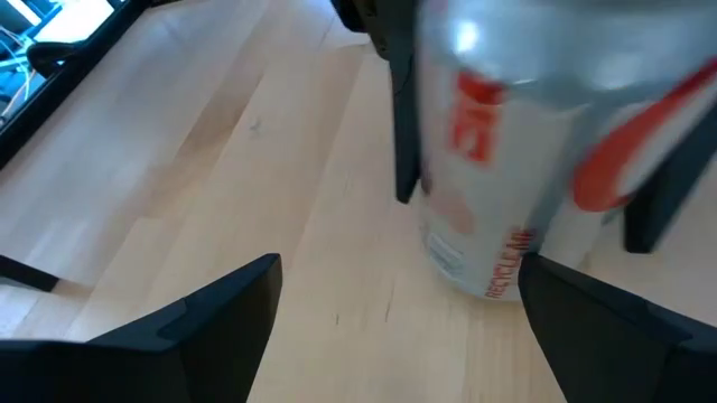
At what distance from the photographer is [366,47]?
285 millimetres

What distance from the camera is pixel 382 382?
5.91 inches

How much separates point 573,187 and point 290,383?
5.50 inches

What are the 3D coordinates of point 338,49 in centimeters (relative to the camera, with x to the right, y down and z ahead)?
(-1.9, -12.7, 29.5)

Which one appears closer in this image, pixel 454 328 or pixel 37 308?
pixel 454 328

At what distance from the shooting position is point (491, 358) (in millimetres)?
142

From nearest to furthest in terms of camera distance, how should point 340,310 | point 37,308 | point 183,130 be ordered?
point 340,310
point 37,308
point 183,130

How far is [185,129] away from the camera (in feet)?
0.995

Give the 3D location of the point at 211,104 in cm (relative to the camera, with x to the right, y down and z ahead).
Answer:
(-13.0, -8.7, 31.2)

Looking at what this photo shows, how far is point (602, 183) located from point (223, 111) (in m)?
0.285

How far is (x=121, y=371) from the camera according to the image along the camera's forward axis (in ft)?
0.154

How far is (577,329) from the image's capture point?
0.079 metres

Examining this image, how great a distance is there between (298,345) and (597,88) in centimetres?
15.4

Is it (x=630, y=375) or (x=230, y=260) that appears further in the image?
(x=230, y=260)

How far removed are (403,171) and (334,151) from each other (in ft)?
0.348

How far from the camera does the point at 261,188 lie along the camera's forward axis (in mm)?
235

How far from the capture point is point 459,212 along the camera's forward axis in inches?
4.21
